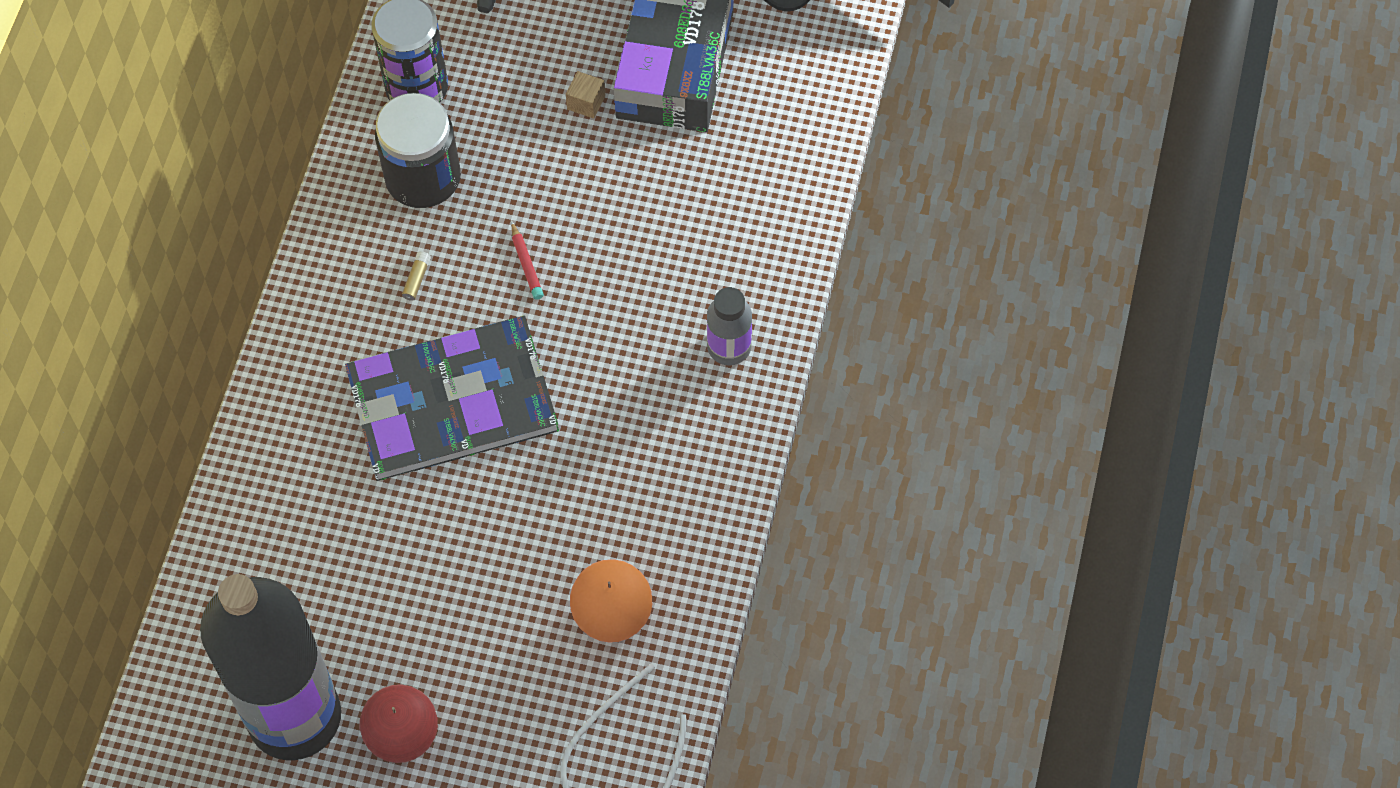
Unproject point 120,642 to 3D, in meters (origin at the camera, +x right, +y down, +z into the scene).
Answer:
(-0.634, 0.272, 2.811)

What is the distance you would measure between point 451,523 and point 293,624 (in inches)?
12.98

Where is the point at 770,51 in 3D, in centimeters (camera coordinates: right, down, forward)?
(7.4, -35.9, 269.8)

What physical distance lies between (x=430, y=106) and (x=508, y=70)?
16.7cm

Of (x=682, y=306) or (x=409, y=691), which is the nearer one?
(x=409, y=691)

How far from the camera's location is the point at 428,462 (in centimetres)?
248.6

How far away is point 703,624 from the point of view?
2419 millimetres

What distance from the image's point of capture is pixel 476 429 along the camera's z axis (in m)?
2.492

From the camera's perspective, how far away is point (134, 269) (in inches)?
102.33

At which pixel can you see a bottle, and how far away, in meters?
[729,327], 2.473 meters

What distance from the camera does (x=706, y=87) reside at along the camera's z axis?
2.609m

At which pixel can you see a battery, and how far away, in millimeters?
(416, 276), 2569 millimeters

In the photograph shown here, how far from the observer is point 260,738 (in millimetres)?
2321

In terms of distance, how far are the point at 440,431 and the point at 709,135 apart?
432mm

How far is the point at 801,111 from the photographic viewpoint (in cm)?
266.6

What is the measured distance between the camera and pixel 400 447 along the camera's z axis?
8.149 feet

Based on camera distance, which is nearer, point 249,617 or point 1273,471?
point 249,617

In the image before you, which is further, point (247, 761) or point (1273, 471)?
point (1273, 471)

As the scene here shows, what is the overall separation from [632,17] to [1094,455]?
102.8 centimetres
